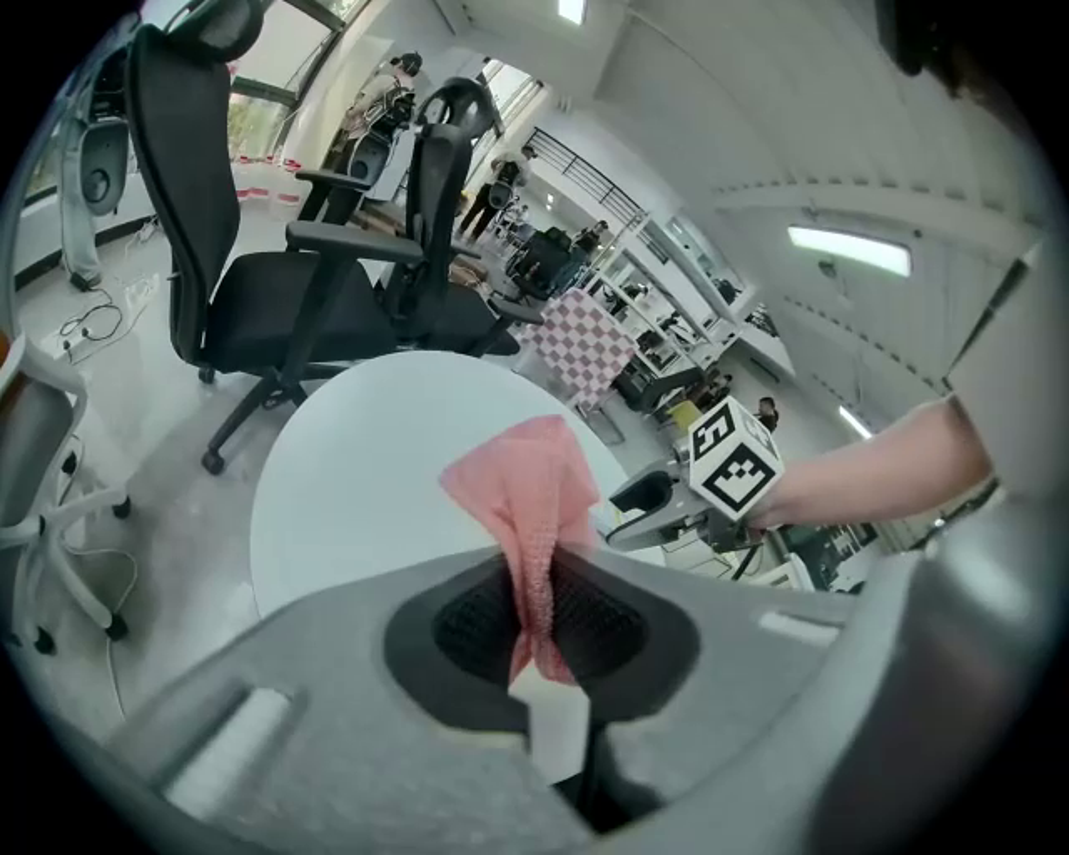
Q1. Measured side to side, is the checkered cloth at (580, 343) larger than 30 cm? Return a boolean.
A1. true

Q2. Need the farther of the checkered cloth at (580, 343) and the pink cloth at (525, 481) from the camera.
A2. checkered cloth

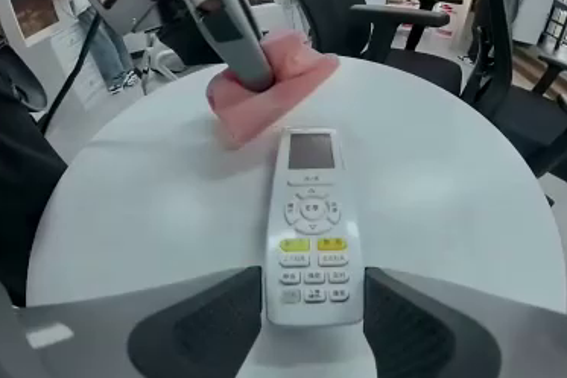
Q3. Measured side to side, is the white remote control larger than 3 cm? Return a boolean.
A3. true

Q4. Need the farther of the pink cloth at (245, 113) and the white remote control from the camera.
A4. pink cloth

